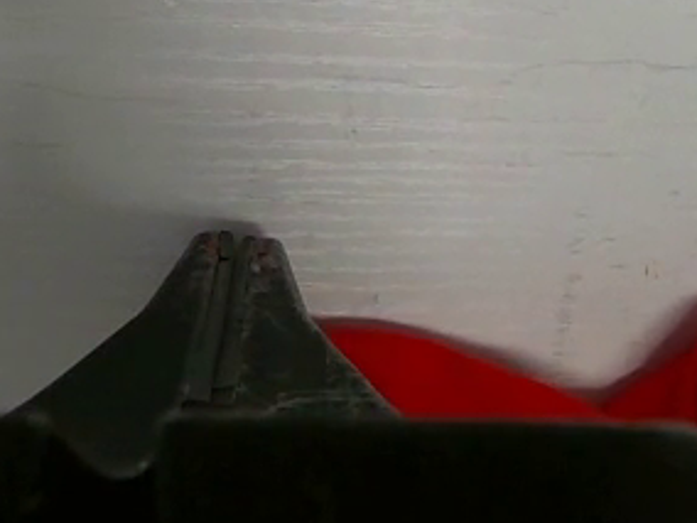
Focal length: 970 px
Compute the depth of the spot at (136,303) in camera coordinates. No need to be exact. roughly 15 centimeters
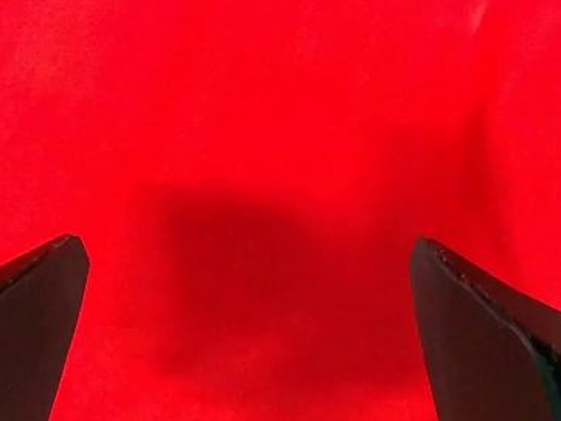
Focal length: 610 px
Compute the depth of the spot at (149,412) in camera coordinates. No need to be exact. roughly 23 centimeters
